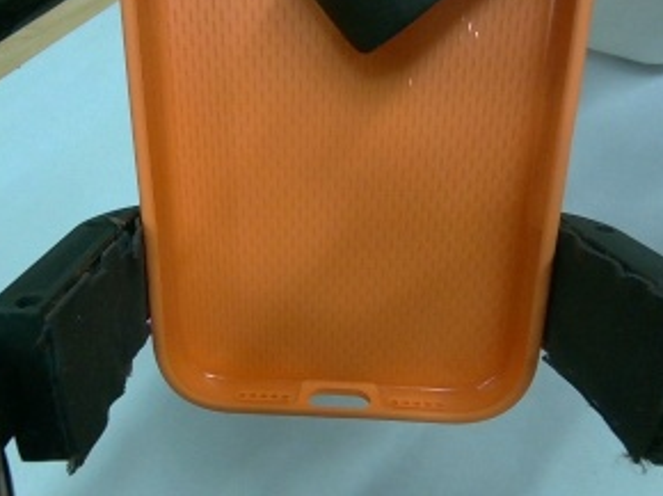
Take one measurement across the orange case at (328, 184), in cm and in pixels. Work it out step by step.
Physical size ~ 7.1 cm
Edges: (140, 184), (561, 184)
Size in the image = 561 - 140 = 421 px
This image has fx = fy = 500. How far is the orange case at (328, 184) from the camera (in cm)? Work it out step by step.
Depth = focal length * physical size / size in the image = 500 * 7.1 / 421 = 8.4 cm
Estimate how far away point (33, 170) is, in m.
0.29
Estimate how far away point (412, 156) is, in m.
0.09
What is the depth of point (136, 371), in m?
0.20
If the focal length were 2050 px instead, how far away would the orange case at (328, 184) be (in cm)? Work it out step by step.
Depth = focal length * physical size / size in the image = 2050 * 7.1 / 421 = 34.6 cm
